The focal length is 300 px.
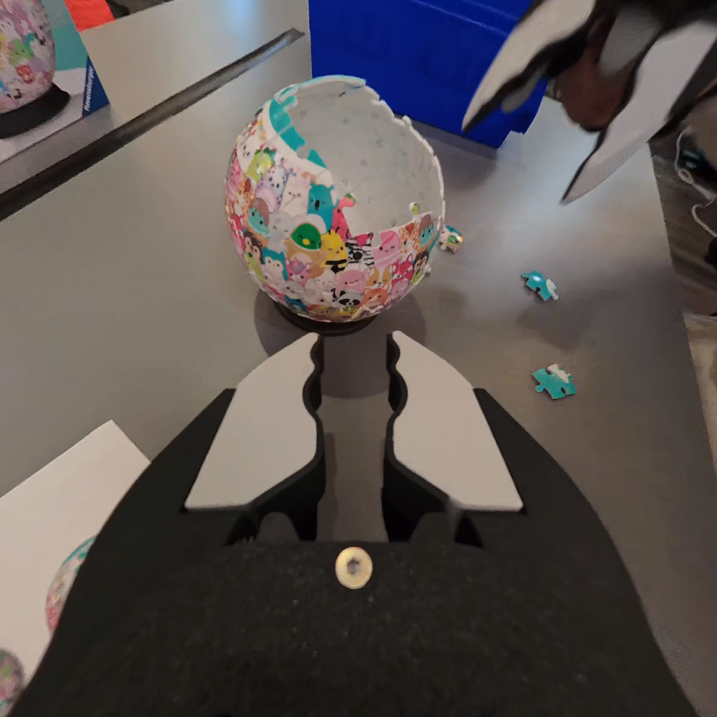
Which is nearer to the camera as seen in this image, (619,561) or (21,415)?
(619,561)

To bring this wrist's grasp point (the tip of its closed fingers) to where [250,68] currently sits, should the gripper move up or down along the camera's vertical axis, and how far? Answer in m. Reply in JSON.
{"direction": "up", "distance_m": 0.368}

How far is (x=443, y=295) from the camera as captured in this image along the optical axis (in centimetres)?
27.1

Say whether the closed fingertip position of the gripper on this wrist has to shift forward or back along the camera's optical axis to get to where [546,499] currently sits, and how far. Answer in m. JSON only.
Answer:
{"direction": "back", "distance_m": 0.080}

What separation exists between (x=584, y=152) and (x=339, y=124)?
510 mm

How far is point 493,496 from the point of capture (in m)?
0.064

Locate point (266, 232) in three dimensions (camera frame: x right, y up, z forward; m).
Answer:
(-0.043, 0.059, 0.141)

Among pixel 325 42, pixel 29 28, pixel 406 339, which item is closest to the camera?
pixel 406 339

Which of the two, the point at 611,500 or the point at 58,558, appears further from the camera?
the point at 611,500

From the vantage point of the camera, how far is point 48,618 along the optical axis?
136mm

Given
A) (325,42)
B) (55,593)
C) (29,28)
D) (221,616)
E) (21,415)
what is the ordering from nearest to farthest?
(221,616) < (55,593) < (21,415) < (29,28) < (325,42)

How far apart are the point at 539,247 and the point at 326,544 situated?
374 millimetres

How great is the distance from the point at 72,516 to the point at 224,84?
18.17 inches

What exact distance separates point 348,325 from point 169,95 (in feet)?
1.147

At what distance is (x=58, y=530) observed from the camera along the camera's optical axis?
0.494 feet

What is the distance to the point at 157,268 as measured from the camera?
9.09 inches

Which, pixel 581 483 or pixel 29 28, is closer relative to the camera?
pixel 581 483

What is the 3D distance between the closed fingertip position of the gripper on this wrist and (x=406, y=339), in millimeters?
31

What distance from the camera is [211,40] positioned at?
16.02 inches

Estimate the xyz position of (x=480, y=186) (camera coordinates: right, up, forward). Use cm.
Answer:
(14.6, 20.6, 36.1)

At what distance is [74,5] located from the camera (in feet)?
3.703

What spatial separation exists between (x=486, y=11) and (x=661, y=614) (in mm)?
699

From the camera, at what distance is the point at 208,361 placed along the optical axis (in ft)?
0.672

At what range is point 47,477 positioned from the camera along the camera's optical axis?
0.160 meters

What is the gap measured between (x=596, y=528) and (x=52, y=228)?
35.5cm

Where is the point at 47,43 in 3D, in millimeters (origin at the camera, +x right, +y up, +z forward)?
(-256, 259, 247)

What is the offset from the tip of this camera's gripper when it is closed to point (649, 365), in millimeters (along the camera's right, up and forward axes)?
(268, -16, 133)
